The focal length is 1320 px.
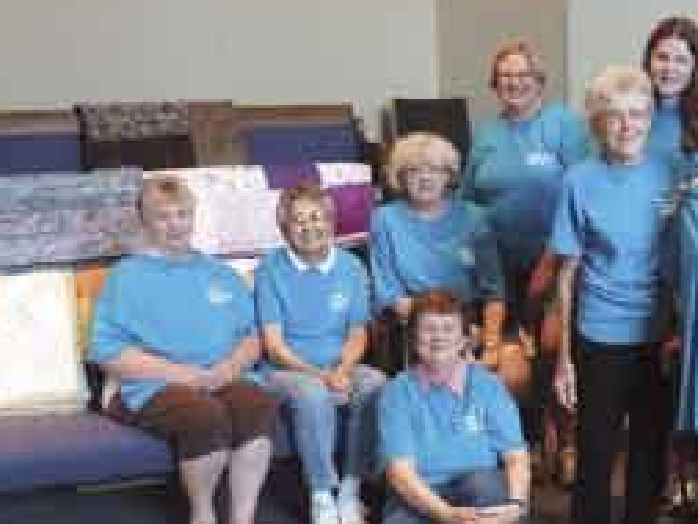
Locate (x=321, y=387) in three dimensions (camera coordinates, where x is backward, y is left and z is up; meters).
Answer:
(-3.40, 0.07, -0.32)

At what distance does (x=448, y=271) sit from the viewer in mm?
3517

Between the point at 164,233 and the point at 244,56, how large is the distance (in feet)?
9.42

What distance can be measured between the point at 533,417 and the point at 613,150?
42.5 inches

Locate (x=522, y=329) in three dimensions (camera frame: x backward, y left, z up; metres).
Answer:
(-3.63, -0.48, -0.19)

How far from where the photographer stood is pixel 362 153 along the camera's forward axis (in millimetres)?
4894

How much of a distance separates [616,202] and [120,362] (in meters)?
1.38

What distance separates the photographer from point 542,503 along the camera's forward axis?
3.60 metres

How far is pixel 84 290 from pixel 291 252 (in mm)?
737

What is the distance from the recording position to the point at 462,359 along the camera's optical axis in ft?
10.2

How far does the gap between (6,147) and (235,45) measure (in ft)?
6.47

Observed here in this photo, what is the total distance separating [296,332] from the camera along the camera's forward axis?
3.58 m

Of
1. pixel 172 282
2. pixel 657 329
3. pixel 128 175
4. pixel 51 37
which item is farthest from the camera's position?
pixel 51 37

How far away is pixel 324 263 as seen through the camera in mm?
3594

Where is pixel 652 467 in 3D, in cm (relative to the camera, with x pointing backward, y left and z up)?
(-301, -71, -48)

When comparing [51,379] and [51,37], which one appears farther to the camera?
[51,37]

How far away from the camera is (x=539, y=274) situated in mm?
3190

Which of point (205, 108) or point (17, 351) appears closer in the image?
point (17, 351)

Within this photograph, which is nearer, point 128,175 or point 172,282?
point 172,282

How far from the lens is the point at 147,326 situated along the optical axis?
3545 mm

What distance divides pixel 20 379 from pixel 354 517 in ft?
3.46

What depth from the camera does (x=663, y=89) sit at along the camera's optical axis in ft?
10.5

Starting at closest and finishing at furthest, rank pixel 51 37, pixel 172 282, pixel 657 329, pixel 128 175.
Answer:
pixel 657 329 < pixel 172 282 < pixel 128 175 < pixel 51 37
